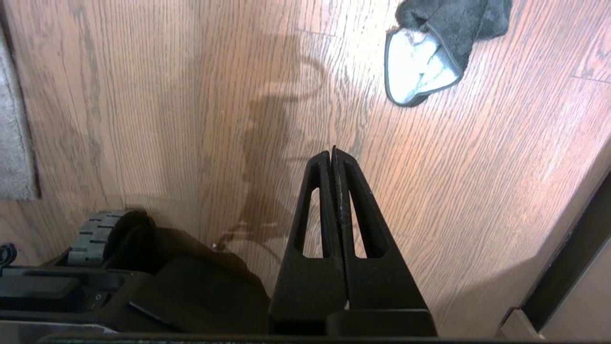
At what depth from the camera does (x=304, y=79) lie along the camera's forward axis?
0.428 meters

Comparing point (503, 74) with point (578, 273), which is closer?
point (503, 74)

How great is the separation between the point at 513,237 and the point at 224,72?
0.536 meters

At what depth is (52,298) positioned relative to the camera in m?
0.324

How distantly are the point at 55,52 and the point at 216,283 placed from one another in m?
0.410

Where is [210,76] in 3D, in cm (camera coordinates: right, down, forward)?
(-13.4, -13.1, 43.3)

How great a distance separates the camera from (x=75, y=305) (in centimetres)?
33.5

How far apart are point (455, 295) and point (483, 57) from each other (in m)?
0.421

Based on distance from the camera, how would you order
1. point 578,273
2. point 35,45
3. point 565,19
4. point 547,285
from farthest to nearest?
point 547,285
point 578,273
point 35,45
point 565,19

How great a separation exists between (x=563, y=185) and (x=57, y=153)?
2.637ft

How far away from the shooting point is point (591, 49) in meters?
0.395

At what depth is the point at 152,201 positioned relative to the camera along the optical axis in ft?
1.715

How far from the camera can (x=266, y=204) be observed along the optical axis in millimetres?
512

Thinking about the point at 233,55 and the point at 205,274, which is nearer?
the point at 233,55

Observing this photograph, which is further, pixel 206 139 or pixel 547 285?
pixel 547 285

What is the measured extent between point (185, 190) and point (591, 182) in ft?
2.096

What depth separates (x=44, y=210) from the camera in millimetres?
543

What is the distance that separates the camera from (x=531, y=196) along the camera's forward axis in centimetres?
48.2

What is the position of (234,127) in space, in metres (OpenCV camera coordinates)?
(-0.107, -0.063, 0.461)

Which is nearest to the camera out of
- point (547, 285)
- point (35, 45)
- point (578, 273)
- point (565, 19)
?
point (565, 19)

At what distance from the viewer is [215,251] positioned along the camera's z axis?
55.8cm

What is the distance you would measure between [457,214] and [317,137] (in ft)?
0.876

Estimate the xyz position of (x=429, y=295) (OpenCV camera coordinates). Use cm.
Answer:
(23.3, 23.6, 57.8)
